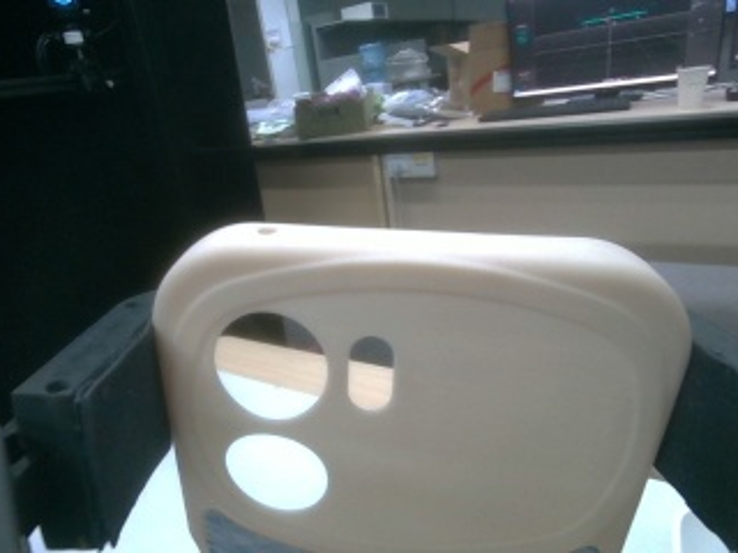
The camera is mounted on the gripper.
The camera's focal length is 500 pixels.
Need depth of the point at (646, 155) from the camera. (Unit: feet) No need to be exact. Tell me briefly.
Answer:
I'd estimate 5 feet.
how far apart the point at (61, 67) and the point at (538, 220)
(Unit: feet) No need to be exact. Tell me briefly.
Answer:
Around 5 feet.
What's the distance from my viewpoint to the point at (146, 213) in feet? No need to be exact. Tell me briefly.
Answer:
Maybe 5 feet.
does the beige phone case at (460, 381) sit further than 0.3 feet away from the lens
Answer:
No.
